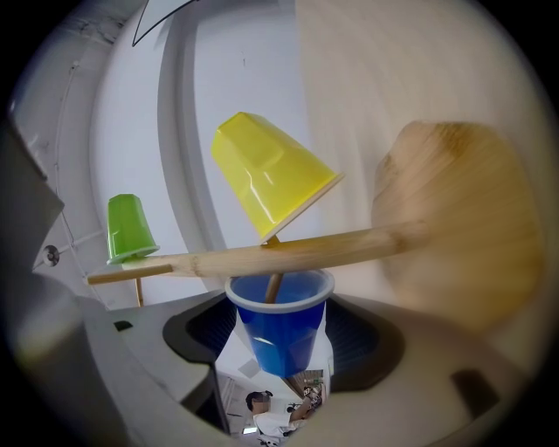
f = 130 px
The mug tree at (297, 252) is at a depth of 78 mm.
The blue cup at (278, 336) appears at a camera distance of 60 mm.
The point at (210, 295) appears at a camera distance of 68 mm.
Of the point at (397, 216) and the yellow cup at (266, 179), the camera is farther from the point at (397, 216).
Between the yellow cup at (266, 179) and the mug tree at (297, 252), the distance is 45 mm.
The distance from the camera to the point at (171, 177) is 571 mm.
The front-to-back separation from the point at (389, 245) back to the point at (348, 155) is 127 mm.
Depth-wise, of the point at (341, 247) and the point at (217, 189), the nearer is the point at (341, 247).
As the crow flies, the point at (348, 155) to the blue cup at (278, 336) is 254 mm.
